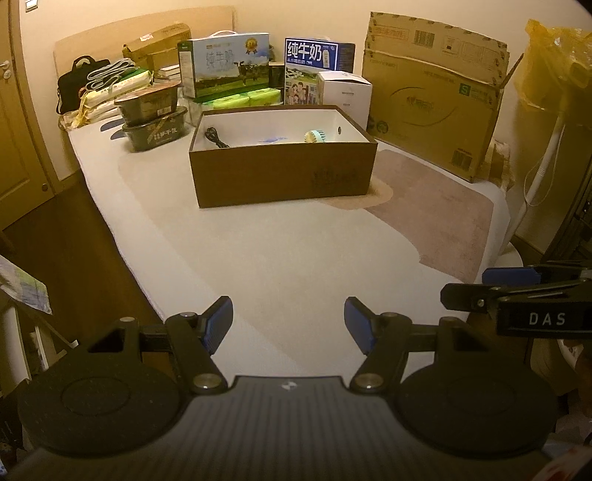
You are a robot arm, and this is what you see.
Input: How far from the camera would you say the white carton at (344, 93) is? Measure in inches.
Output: 25.6
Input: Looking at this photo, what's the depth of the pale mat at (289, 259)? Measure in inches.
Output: 16.7
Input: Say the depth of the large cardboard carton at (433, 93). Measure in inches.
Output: 22.9
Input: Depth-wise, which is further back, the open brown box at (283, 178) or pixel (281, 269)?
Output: open brown box at (283, 178)
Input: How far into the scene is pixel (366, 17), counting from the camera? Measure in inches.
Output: 42.8
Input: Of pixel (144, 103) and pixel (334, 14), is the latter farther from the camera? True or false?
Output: True.
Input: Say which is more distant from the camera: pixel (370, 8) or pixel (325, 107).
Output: pixel (370, 8)
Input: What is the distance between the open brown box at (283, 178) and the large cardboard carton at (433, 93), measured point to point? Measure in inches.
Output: 18.8
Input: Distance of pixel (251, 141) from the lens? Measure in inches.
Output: 26.9
